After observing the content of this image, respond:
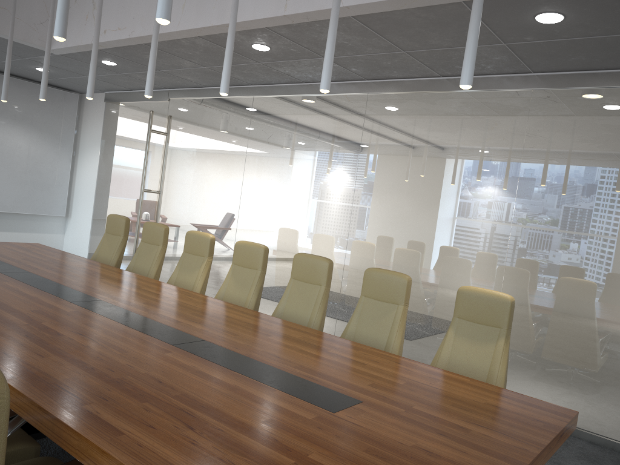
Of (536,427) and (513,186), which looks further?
(513,186)

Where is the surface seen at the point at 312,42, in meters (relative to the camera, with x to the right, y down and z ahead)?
(0.02, -1.94, 5.46)

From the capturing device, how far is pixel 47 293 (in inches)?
165

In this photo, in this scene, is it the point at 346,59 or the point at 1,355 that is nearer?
the point at 1,355

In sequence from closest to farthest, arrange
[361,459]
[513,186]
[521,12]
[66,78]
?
1. [361,459]
2. [521,12]
3. [513,186]
4. [66,78]

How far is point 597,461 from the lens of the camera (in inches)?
183

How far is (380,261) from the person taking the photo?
21.4 feet

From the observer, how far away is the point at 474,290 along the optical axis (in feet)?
13.4

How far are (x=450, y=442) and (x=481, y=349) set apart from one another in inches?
67.7

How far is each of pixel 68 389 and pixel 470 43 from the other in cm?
271

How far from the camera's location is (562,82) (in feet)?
17.5

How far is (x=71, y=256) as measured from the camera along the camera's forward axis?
6.25 meters

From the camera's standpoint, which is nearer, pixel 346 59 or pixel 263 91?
pixel 346 59

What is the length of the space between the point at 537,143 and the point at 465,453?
13.3 ft

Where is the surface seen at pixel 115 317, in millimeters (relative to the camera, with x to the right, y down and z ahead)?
(-1358, 593, 3745)

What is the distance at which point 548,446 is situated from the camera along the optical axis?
252 cm

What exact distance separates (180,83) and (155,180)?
178 cm

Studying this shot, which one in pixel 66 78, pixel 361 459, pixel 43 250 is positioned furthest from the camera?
pixel 66 78

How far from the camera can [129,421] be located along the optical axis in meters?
2.15

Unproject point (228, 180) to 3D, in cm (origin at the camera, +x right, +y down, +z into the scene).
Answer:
(-125, -79, 821)

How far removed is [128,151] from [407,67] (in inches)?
233

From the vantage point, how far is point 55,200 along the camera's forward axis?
421 inches

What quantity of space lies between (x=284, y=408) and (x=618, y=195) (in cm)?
408
